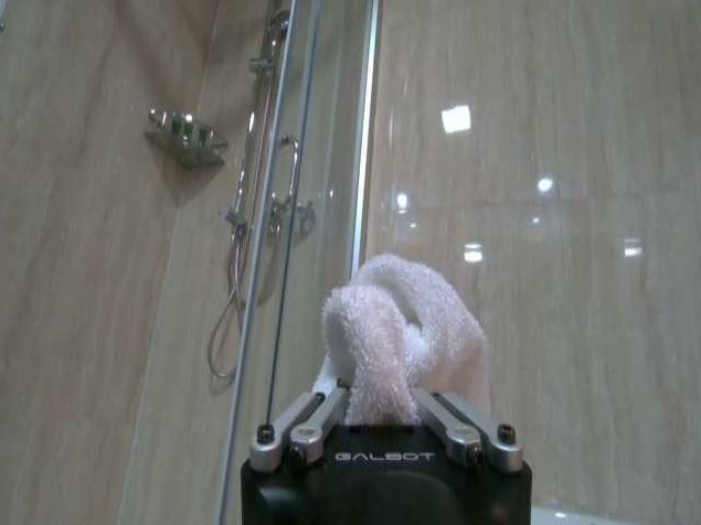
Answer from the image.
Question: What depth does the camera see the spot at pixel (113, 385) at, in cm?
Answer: 131.1 cm

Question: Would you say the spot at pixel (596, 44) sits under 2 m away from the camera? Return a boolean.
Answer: True

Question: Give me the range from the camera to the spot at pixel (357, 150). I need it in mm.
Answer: 1263 mm

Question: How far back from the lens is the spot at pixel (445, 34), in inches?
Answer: 51.9 in

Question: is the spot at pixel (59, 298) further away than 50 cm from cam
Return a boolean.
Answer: True

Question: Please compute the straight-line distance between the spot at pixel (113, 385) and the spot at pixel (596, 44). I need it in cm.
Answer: 185.4 cm

